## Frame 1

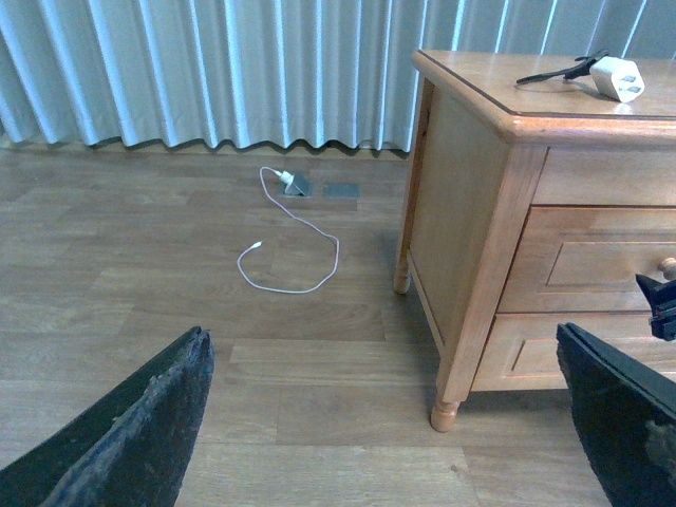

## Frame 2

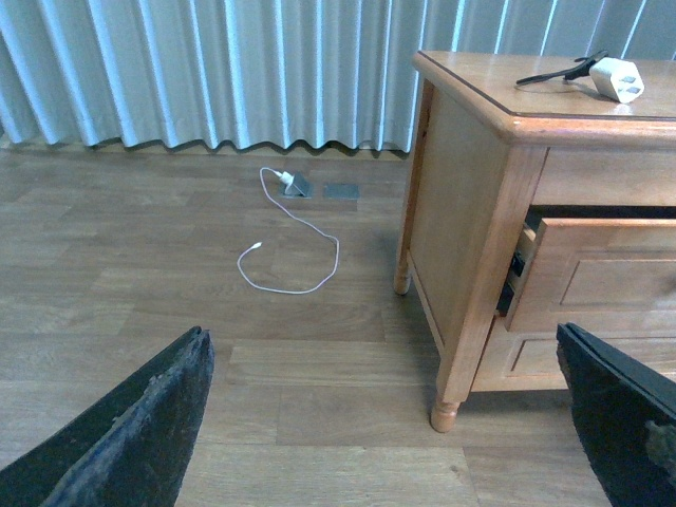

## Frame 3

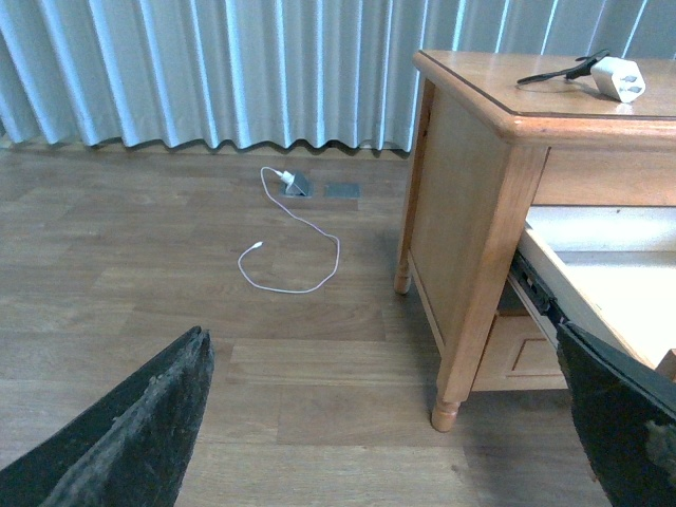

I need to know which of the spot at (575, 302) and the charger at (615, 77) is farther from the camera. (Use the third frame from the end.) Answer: The spot at (575, 302) sits farther back.
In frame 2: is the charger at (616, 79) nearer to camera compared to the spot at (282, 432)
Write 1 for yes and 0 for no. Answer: 1
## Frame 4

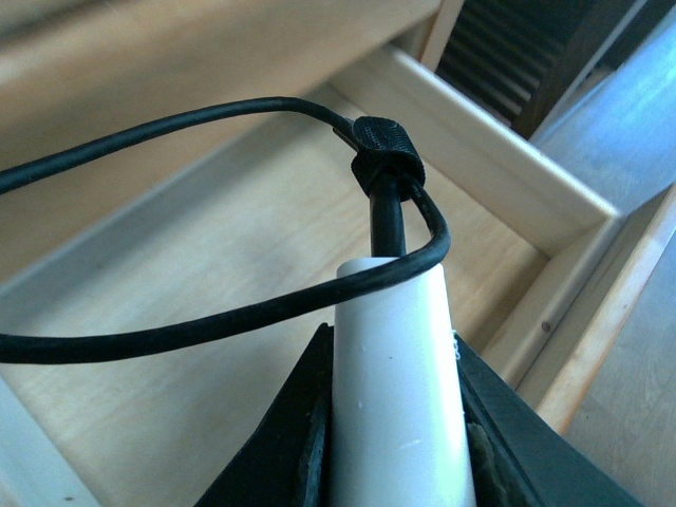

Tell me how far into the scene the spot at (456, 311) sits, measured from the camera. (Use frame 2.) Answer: 56.7 cm.
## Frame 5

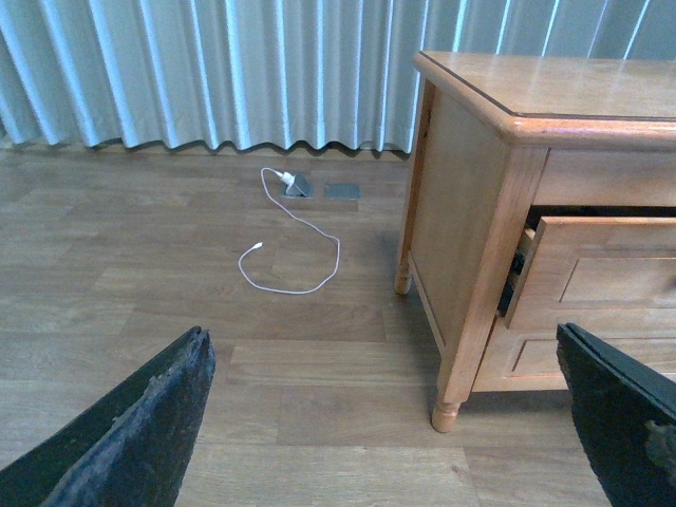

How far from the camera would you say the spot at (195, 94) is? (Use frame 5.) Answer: The depth is 167.0 cm.
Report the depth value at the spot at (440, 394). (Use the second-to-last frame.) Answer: It's roughly 7.1 cm from the lens.
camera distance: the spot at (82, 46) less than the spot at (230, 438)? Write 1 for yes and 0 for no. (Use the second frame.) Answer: 0
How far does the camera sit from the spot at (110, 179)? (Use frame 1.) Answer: Estimated at 156.1 cm.
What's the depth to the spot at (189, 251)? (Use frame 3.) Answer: I'd say 115.5 cm.
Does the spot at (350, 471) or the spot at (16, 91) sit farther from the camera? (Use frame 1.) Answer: My answer is the spot at (16, 91).
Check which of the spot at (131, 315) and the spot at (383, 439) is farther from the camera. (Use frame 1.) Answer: The spot at (131, 315) is further away.
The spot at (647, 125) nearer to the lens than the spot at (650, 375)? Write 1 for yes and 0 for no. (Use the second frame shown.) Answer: 0
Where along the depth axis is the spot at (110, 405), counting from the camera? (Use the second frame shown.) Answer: I'd say 7.0 cm.
